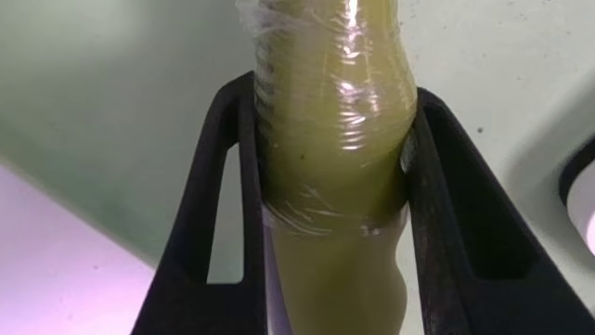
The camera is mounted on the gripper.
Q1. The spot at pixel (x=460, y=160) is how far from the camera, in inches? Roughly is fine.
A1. 4 inches.

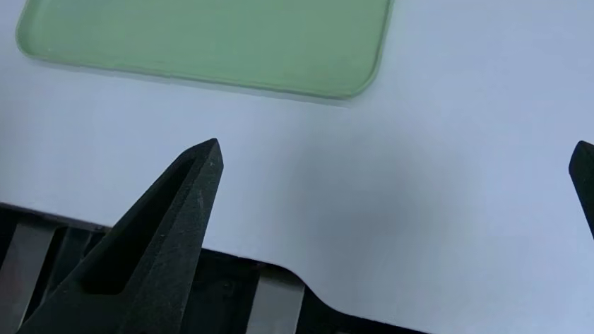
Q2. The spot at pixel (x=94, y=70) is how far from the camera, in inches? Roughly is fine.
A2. 19 inches.

